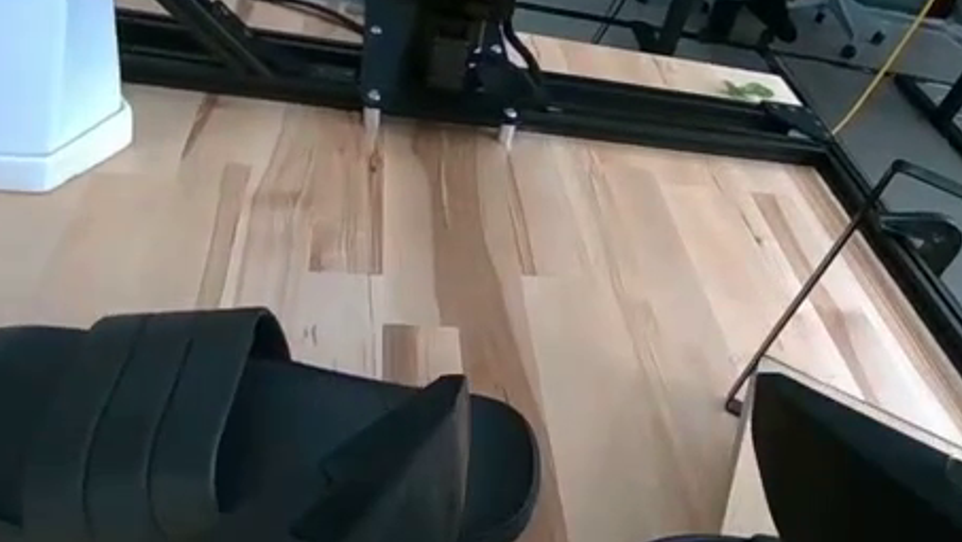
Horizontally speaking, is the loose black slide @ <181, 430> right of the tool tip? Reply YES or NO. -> NO.
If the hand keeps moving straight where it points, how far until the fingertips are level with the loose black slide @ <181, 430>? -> 0.127 m.
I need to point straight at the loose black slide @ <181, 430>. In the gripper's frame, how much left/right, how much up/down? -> Left: 0.152 m, down: 0.086 m.
